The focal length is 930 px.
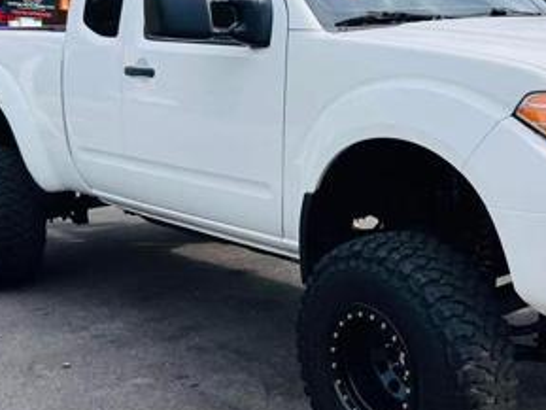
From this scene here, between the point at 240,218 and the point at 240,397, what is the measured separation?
79 cm

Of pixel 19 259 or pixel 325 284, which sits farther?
pixel 19 259

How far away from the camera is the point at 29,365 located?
14.9 feet

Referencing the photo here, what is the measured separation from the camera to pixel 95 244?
697 cm

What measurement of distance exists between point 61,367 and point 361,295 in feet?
6.41

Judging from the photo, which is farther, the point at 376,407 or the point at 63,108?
the point at 63,108

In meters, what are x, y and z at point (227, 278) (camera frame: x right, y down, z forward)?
(-0.27, 0.46, 5.87)

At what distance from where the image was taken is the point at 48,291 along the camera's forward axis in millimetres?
5732

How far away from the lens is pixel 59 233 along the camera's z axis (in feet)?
24.3

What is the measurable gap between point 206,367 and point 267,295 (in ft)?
3.72

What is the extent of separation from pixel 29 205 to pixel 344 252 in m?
2.71

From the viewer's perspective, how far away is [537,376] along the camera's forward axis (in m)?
4.07

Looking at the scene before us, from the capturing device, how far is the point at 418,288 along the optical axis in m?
2.88

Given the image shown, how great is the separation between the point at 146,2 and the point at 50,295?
2.17 meters

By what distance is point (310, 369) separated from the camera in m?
3.34

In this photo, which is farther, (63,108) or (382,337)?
(63,108)

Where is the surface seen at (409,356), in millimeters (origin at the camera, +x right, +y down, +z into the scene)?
(432, 481, 2937)

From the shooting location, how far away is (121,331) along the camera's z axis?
196 inches

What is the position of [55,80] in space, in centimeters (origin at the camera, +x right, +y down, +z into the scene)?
(-110, -64, 494)

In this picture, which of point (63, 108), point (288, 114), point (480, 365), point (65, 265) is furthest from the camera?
point (65, 265)

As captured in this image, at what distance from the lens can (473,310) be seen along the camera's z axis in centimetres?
285

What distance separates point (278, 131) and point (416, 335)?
1.05 m

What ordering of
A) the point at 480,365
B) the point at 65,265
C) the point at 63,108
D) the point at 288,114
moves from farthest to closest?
the point at 65,265, the point at 63,108, the point at 288,114, the point at 480,365
